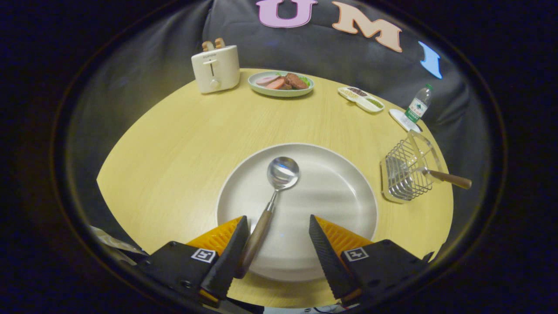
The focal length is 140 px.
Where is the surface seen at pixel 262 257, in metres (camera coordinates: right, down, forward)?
(-0.024, 0.137, 0.140)

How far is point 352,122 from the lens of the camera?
0.327 meters

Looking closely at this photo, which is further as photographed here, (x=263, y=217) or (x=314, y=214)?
(x=314, y=214)

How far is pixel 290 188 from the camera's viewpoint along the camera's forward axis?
204 mm

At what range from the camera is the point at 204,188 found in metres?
0.199

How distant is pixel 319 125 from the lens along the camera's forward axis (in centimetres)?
30.7

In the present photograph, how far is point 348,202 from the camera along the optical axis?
19.2 cm

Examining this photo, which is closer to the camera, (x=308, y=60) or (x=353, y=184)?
(x=353, y=184)

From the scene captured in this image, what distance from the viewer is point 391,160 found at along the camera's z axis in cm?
21.0

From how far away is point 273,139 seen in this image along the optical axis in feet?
0.894

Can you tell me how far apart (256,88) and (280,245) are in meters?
0.415

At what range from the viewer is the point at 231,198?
17.7 centimetres

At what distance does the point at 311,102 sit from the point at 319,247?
1.272 ft

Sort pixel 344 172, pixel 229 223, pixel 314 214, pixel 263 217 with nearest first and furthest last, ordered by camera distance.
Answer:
pixel 229 223 → pixel 263 217 → pixel 314 214 → pixel 344 172

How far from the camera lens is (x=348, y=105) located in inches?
14.88

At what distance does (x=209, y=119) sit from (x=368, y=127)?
40.6cm

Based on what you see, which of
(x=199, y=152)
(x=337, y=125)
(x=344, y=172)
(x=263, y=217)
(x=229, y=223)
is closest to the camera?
(x=229, y=223)

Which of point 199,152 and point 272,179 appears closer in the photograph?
point 272,179

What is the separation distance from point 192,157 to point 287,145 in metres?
0.179

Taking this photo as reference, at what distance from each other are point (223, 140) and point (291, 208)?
0.191 meters

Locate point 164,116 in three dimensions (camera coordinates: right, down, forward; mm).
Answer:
(-366, -167, 310)

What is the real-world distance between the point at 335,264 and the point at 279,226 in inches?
4.62

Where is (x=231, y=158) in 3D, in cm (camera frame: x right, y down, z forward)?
(-8.7, -0.8, 23.8)
